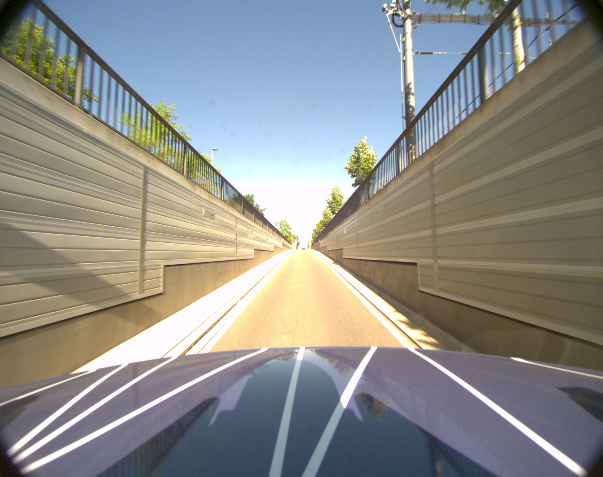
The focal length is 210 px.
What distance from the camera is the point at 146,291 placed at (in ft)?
12.1

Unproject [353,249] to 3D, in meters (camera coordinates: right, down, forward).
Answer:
(2.18, 0.38, 9.11)

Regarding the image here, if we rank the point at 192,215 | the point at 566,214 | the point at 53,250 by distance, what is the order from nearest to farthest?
the point at 566,214 → the point at 53,250 → the point at 192,215

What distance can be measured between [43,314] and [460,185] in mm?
5099

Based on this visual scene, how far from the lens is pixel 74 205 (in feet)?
8.31

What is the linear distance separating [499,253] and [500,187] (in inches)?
27.8

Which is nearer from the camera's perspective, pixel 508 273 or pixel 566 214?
pixel 566 214

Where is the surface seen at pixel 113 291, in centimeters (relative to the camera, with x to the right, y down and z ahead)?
(-271, 72, 303)

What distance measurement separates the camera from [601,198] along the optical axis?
1.49 m

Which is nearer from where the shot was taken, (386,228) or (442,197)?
(442,197)

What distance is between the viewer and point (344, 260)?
11.0 m

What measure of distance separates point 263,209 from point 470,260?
202ft

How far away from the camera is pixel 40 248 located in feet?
7.24

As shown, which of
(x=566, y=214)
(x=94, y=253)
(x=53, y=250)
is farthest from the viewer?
(x=94, y=253)

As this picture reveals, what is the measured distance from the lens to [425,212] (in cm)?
367

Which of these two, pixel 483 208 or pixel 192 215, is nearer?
pixel 483 208

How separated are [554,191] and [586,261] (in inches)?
23.7

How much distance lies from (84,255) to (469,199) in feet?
16.0

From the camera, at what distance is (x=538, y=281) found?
1899 mm

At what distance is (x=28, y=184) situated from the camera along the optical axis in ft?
6.91

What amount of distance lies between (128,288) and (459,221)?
4.96 metres

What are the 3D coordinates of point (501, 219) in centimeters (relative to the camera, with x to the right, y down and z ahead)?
(211, -23, 225)

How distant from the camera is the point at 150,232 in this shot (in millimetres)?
3788
